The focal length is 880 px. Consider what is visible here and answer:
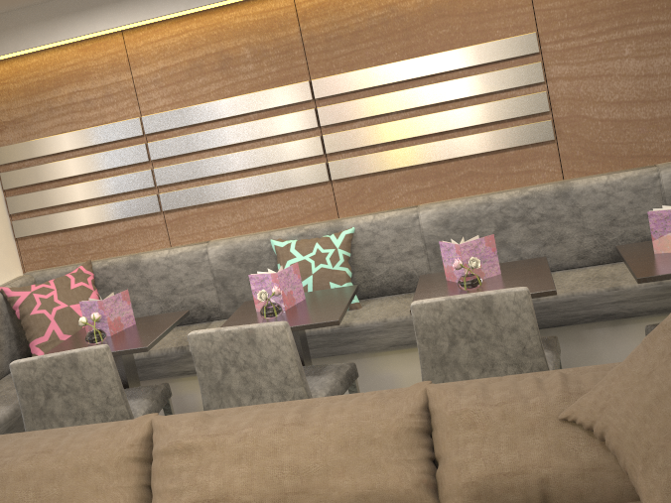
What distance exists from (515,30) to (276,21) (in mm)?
1125

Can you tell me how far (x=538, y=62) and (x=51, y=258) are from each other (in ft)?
8.86

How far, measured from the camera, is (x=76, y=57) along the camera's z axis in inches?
173

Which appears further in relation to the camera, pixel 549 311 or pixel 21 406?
pixel 549 311

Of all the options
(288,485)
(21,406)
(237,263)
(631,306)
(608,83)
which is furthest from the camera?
(237,263)

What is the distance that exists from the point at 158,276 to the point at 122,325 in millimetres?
690

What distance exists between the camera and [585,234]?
158 inches

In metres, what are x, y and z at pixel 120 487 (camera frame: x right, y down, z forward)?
(-0.59, 0.65, 2.42)

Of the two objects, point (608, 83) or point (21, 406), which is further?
point (608, 83)

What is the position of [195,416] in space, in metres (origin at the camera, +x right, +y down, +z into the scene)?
(-0.40, 0.46, 2.49)

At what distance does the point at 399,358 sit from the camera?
3.98m

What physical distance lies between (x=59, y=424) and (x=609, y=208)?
8.16 ft

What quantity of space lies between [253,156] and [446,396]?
2301 millimetres

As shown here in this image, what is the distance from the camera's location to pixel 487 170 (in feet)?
13.8

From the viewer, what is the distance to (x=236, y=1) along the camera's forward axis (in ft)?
13.7

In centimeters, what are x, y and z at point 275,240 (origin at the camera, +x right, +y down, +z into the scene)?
(-29, -5, 424)

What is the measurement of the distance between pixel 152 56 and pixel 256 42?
1.80 feet

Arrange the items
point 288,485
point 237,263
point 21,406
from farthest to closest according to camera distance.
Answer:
point 237,263 → point 21,406 → point 288,485

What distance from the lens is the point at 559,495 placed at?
2.15m

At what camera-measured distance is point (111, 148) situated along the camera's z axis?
4.47m

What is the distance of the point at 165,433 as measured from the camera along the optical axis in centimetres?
247

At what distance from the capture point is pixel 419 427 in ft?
7.54

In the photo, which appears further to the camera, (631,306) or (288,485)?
(631,306)
